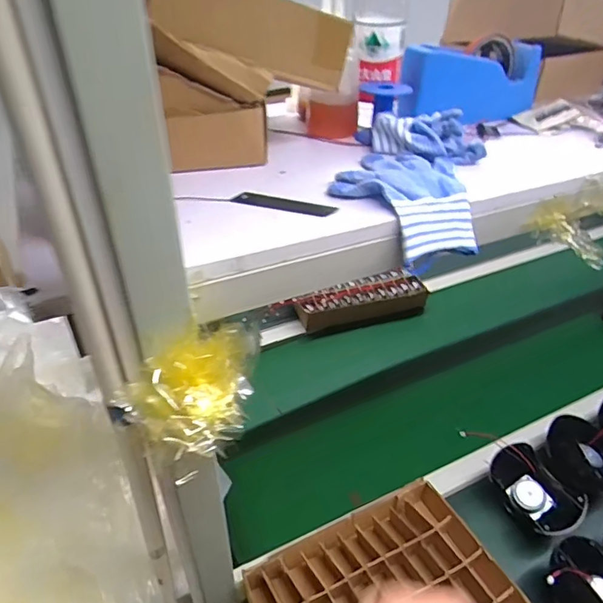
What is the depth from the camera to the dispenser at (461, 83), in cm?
67.2
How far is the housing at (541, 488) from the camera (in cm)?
73.0
